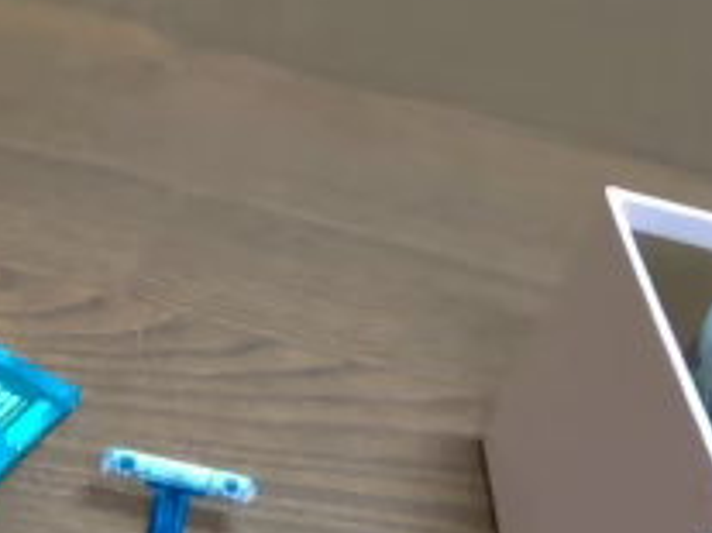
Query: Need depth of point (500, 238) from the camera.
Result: Roughly 52.5 centimeters from the viewpoint.
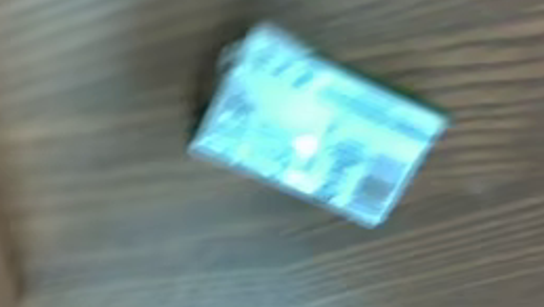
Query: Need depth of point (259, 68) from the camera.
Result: Roughly 26.5 centimeters from the viewpoint.
